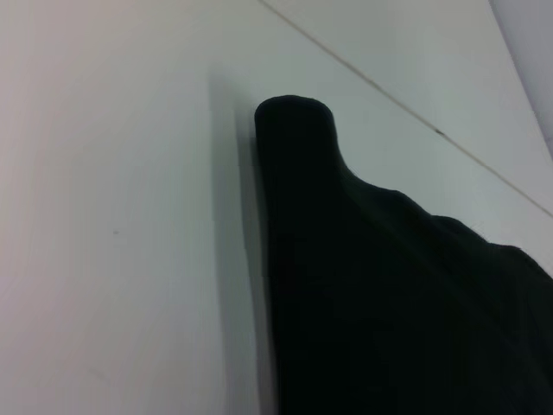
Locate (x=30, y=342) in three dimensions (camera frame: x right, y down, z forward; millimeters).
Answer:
(-65, 36, 143)

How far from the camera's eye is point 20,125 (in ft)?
0.546

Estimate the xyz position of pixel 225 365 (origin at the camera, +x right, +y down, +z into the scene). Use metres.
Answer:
(-0.016, 0.056, 0.189)

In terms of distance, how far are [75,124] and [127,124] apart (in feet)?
0.071

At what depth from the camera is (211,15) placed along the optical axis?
269mm

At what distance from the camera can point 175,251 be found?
192mm

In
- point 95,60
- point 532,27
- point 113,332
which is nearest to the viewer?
point 113,332

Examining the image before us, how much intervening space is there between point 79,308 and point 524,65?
86.3 cm

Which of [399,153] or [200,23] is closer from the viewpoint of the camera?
[200,23]

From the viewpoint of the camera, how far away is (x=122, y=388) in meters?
0.157

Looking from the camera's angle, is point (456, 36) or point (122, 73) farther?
point (456, 36)

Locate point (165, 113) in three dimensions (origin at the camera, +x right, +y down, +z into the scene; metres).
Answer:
(-0.043, -0.040, 0.217)

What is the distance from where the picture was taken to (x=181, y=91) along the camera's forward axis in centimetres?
23.0

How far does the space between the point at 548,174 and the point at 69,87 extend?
68.6 centimetres

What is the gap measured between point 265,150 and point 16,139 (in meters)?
0.116

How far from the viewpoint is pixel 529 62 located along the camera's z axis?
2.736 feet

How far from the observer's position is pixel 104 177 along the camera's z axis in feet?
0.596

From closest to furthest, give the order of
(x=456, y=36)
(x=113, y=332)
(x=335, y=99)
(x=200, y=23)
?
(x=113, y=332) → (x=200, y=23) → (x=335, y=99) → (x=456, y=36)

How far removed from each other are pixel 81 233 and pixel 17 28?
0.246 feet

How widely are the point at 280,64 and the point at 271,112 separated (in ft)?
0.196

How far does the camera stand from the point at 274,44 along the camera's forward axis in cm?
30.6

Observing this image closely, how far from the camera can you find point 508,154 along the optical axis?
1.976ft

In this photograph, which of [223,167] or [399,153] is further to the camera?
[399,153]
